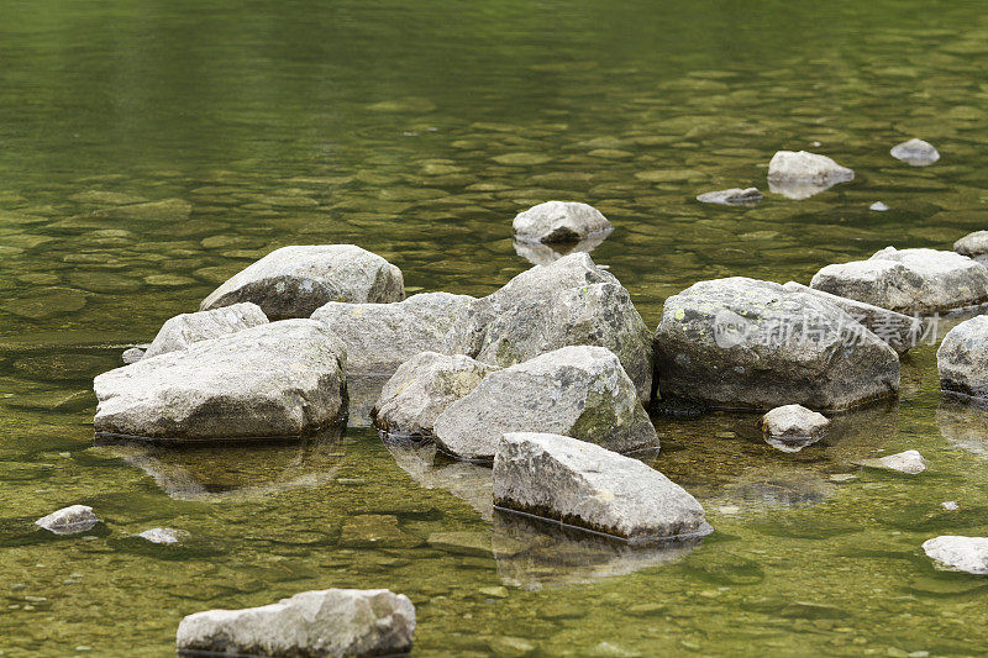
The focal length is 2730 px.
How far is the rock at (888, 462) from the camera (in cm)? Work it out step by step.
Edges: (860, 464), (919, 452)
True size: about 22.5 cm
Size in pixels = sqrt((919 - 860)^2 + (464 - 452)^2) = 60 px
Distance = focal length * true size / size in pixels = 2730 * 22.5 / 60 = 1023.8 cm
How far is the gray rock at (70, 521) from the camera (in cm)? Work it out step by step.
Edges: (36, 524), (93, 510)
True size: about 19.1 cm
Size in pixels = sqrt((93 - 36)^2 + (524 - 510)^2) = 59 px
Distance = focal length * true size / size in pixels = 2730 * 19.1 / 59 = 883.8 cm
